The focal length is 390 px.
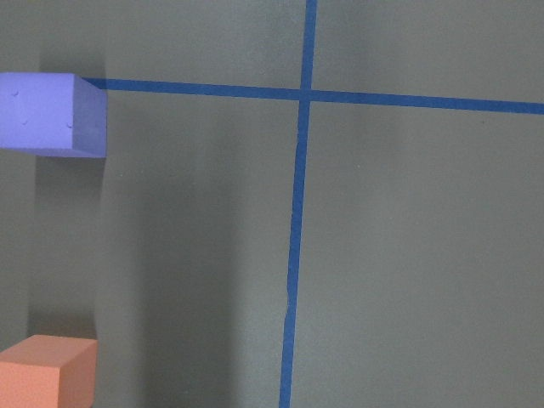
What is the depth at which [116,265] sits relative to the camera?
0.366m

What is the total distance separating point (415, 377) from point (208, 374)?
7.51 inches

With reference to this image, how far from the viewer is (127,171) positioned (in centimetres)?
36.6

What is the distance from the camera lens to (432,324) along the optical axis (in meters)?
0.360

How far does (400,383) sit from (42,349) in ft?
1.045

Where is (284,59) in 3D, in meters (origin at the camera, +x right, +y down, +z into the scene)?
(0.011, -0.133, 0.364)

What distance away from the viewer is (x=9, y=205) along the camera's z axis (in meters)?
0.369

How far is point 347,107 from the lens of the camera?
1.189 ft

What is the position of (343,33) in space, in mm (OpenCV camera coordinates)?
(66, -156, 363)

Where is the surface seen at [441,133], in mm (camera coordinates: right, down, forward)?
(156, -64, 360)

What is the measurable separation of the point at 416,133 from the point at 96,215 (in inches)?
12.09

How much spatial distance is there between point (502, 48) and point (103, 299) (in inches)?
17.22

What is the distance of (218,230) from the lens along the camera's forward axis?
364 millimetres

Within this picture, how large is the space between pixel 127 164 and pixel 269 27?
18.4 centimetres

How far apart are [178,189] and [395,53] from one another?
237 mm

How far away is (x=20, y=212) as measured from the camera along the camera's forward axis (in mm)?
369

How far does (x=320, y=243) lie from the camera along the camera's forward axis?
14.27 inches

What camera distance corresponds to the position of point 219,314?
364 millimetres
